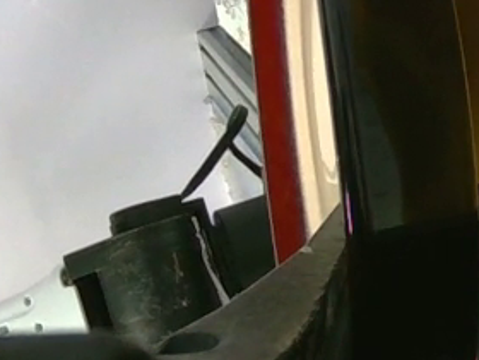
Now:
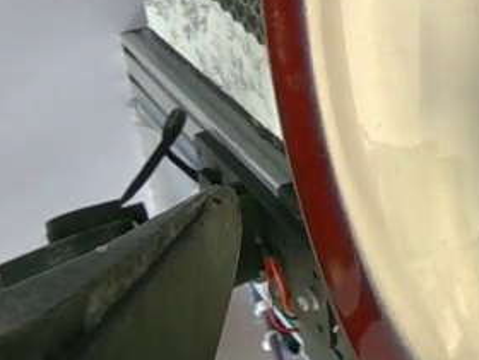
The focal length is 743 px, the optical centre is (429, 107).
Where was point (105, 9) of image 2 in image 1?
[182, 8]
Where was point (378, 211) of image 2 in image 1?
hidden
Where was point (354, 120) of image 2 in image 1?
hidden
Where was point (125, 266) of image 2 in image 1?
on the gripper
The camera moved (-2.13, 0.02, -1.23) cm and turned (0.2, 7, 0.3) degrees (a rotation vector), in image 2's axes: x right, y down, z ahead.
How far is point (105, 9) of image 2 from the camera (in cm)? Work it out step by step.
Same point in image 1: (182, 8)
Lens distortion: small
With the camera's turn undone = (182, 8) rotated by (-0.2, -7, -0.3) degrees = (76, 7)
Parallax in x = 76 - 105 = -29 px
Pixels from centre = 76 - 429 = -353 px
Depth = (focal length * move right - pixels from centre * move ahead) / parallax = (743 * (-2.13) - (-353) * (-1.23)) / (-29) = (-1582.59 - 434.19) / (-29) = -2016.78 / (-29) = 69.5 cm
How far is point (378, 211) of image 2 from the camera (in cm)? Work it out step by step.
Same point in image 1: hidden, so can't triangulate
Estimated depth: about 24.2 cm
